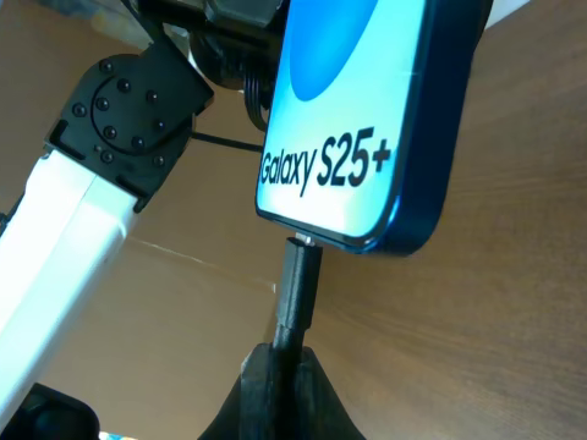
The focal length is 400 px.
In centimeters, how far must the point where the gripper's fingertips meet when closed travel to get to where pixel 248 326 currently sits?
87.5

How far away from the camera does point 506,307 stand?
0.345 meters

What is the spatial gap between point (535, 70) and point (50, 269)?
468 millimetres

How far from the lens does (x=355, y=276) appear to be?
62.3cm

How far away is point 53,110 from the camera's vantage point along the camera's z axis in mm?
831

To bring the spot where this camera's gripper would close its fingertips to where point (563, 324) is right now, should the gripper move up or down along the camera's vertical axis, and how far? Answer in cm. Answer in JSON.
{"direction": "down", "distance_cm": 4.3}

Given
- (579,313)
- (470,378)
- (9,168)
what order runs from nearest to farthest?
1. (579,313)
2. (470,378)
3. (9,168)

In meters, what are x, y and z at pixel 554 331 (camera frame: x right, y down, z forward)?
(0.196, 0.084, 0.297)

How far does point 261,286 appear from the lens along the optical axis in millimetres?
949

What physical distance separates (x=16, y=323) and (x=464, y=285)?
1.228 feet

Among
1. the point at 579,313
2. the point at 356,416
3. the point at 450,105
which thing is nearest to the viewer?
the point at 450,105

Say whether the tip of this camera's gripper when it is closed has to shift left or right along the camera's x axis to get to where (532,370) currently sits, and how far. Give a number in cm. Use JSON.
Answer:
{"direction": "right", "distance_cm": 18.4}

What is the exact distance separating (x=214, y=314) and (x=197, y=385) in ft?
0.529

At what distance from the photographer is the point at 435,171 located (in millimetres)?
52

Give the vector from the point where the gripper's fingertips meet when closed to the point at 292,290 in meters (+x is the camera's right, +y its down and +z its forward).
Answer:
(0.001, -0.018, -0.003)

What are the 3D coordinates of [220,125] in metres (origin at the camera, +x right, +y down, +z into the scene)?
(-0.171, -0.222, 0.929)

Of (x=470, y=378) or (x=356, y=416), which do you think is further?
(x=356, y=416)

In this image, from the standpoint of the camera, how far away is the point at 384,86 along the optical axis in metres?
0.057

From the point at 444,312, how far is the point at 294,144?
0.376m

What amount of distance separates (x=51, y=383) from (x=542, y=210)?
3.051 feet

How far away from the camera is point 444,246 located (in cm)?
44.9

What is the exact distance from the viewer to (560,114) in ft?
1.185

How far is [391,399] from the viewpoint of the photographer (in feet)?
1.451

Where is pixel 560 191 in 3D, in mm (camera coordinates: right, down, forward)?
(225, -24, 333)

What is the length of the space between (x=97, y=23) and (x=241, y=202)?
0.506 meters

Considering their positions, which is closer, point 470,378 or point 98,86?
point 98,86

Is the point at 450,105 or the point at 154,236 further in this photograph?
the point at 154,236
